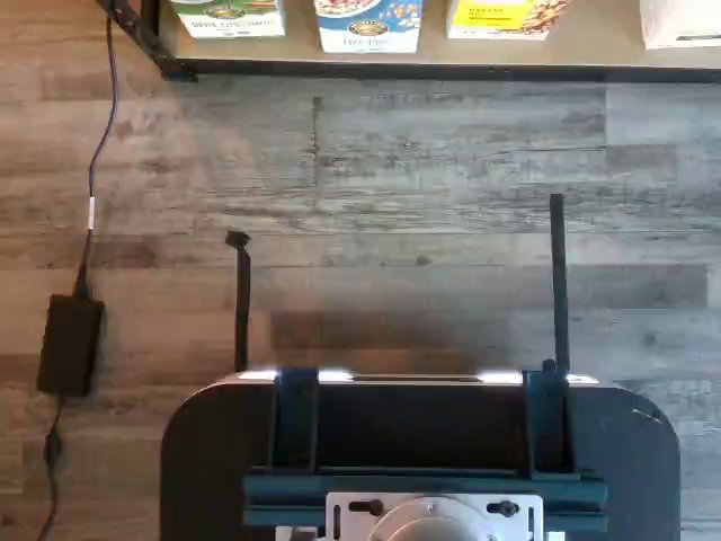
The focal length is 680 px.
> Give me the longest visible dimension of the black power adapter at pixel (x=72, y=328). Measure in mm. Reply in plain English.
End to end, the black power adapter at pixel (x=72, y=328) spans about 146 millimetres.
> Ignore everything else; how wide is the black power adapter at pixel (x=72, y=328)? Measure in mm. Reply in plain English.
The physical width of the black power adapter at pixel (x=72, y=328) comes out to 73 millimetres.
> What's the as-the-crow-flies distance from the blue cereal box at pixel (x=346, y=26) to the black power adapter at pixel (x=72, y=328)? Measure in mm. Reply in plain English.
Measured in 3D, the distance from the blue cereal box at pixel (x=346, y=26) to the black power adapter at pixel (x=72, y=328) is 572 millimetres.
